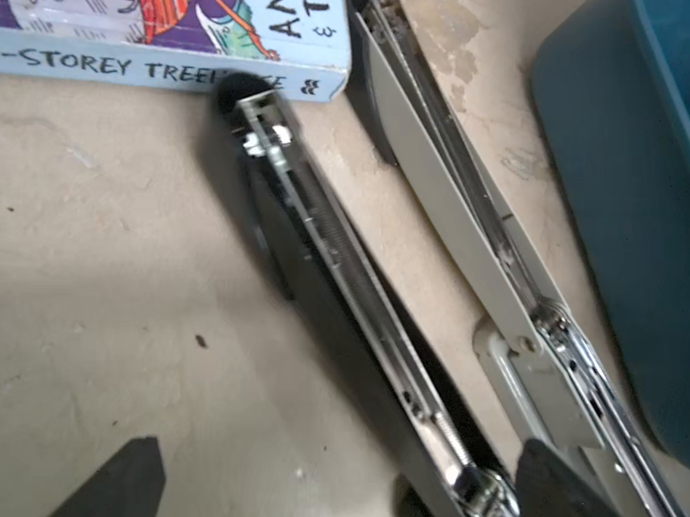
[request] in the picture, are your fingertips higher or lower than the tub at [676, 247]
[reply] Lower
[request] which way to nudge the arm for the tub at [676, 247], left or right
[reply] Right
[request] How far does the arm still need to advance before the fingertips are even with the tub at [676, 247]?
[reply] 8.6 cm
